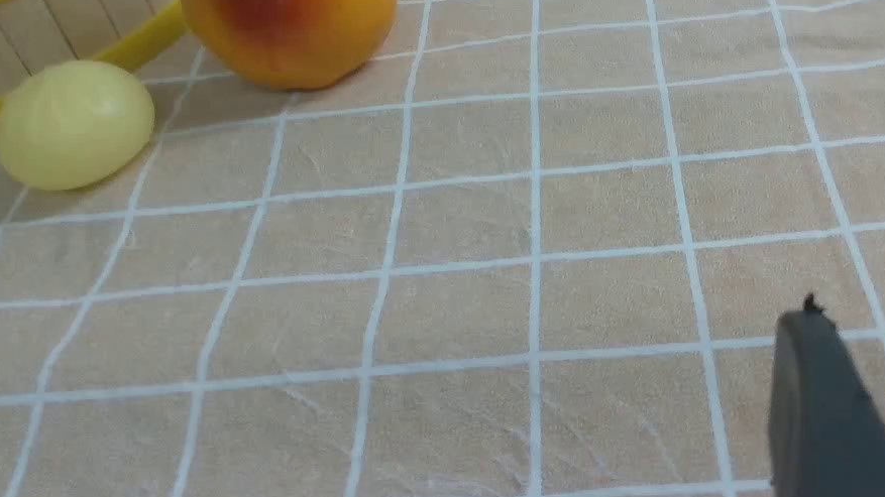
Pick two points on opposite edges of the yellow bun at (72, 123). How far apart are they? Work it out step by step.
Actual span ≈ 4.4 cm
Edges: (41, 71), (105, 179)
Apparent span = √((105 - 41)² + (179 - 71)²) = 126 px
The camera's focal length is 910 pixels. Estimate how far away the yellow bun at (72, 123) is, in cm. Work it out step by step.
Depth = focal length × actual span / apparent span = 910 × 4.4 / 126 = 31.8 cm
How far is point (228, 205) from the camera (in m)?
0.324
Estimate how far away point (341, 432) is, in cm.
25.1
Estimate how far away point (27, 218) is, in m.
0.335
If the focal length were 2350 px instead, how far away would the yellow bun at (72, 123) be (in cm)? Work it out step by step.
Depth = focal length × actual span / apparent span = 2350 × 4.4 / 126 = 82.1 cm
